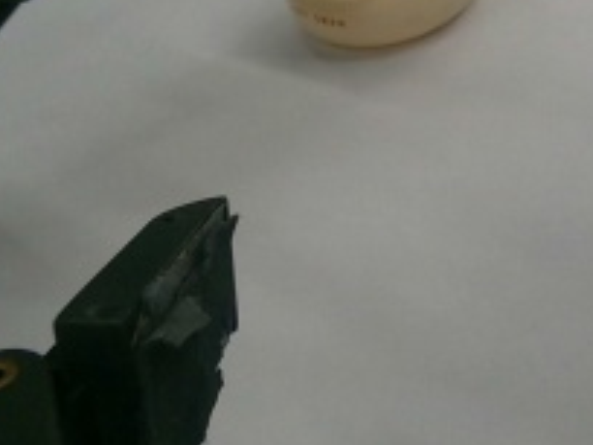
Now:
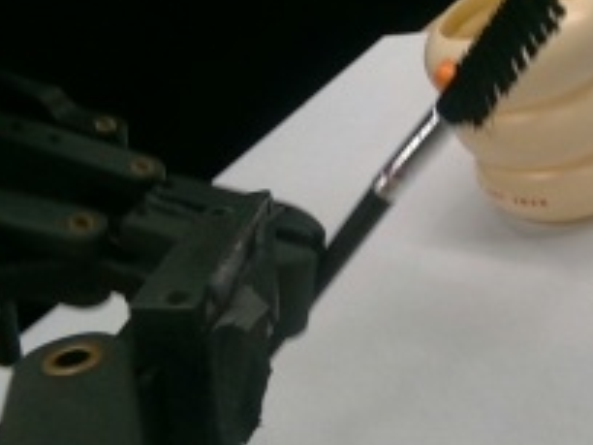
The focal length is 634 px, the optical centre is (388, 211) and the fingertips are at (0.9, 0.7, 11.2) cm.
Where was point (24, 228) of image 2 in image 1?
out of view
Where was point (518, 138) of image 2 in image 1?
out of view
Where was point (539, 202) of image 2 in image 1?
[338, 22]
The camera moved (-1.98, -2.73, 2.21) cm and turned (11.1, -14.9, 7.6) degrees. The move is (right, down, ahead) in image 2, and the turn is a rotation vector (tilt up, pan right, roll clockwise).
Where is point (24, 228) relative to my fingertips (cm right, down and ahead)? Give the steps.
Match in image 1: out of view, so can't triangulate
Depth by eye ≈ 12.3 cm
Right of the camera = (x - centre x) * depth / focal length = (24 - 388) * 12.3 / 634 = -7.1 cm
Down from the camera = (y - centre y) * depth / focal length = (228 - 211) * 12.3 / 634 = 0.3 cm
From the fingertips = (right, down, depth) - fingertips = (-7.1, 0.3, 12.3) - (0.9, 0.7, 11.2) = (-8.0, -0.4, 1.1) cm
Between the fingers? no
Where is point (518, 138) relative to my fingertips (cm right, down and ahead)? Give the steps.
Match in image 1: out of view, so can't triangulate
Depth by eye ≈ 27.5 cm
Right of the camera = (x - centre x) * depth / focal length = (518 - 388) * 27.5 / 634 = 5.6 cm
Down from the camera = (y - centre y) * depth / focal length = (138 - 211) * 27.5 / 634 = -3.2 cm
From the fingertips = (right, down, depth) - fingertips = (5.6, -3.2, 27.5) - (0.9, 0.7, 11.2) = (4.7, -3.9, 16.3) cm
Between the fingers? no
